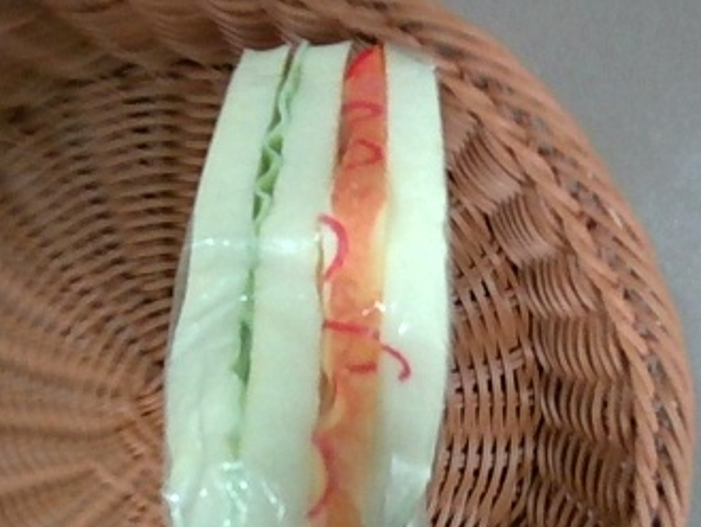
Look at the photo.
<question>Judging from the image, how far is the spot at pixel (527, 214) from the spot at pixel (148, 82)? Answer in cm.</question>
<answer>12.1</answer>
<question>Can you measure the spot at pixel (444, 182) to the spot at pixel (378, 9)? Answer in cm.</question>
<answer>7.2</answer>
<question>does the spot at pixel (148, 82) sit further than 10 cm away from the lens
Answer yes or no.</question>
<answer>yes</answer>
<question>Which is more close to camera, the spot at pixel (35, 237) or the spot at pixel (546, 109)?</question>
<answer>spot at pixel (546, 109)</answer>
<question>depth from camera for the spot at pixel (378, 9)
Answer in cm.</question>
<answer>20.5</answer>
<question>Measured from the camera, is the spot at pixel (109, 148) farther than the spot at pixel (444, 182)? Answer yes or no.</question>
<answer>yes</answer>
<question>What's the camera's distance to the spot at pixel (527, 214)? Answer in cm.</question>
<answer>23.0</answer>
